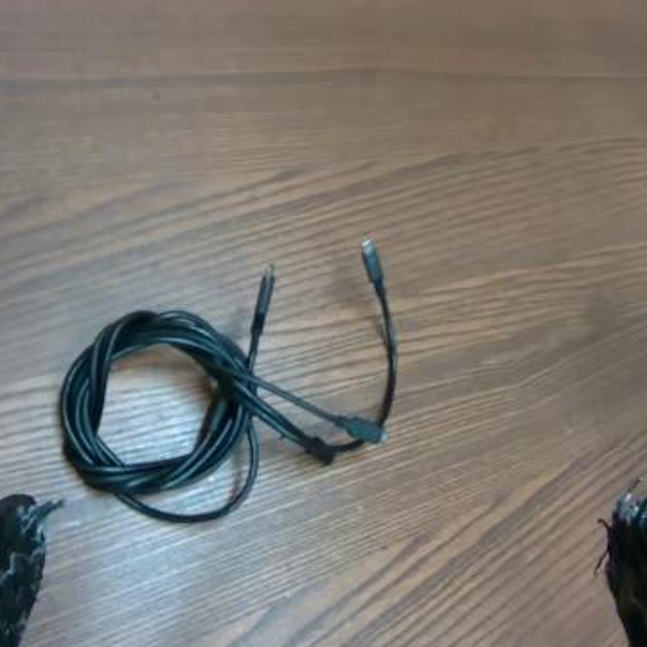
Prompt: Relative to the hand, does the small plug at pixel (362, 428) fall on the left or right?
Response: right

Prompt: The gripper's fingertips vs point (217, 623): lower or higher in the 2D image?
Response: higher

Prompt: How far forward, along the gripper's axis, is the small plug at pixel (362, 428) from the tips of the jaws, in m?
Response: around 0.222 m

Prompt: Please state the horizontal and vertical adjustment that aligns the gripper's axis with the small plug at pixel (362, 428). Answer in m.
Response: right 0.017 m; down 0.142 m

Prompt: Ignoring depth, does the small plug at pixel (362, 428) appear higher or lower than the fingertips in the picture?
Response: higher

